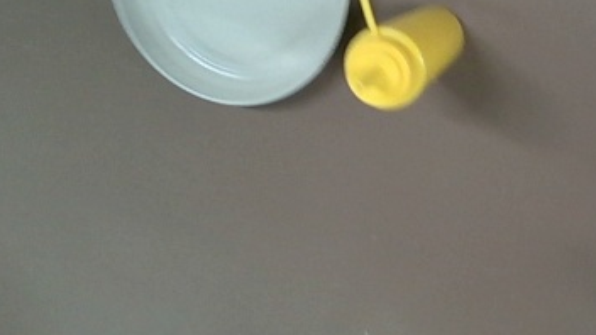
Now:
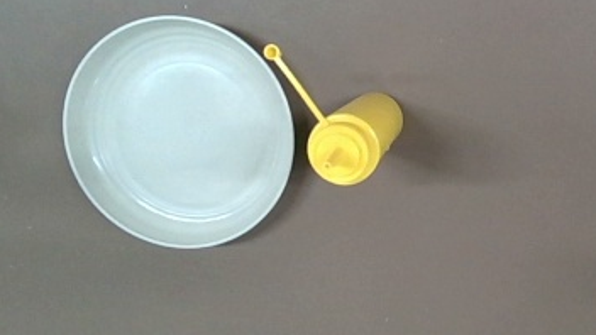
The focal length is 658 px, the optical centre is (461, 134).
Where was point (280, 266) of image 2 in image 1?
[286, 147]
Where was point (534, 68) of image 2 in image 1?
out of view
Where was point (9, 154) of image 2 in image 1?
out of view
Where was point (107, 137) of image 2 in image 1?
out of view
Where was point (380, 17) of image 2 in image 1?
out of view
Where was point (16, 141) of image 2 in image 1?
out of view
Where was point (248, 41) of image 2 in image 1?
out of view
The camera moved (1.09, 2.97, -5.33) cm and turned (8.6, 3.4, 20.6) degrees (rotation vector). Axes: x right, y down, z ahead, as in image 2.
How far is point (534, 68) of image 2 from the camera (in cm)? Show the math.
Match in image 1: out of view, so can't triangulate
Depth by eye: about 54.8 cm
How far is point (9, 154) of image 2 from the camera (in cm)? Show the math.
Match in image 1: out of view, so can't triangulate
Depth by eye: about 58.1 cm
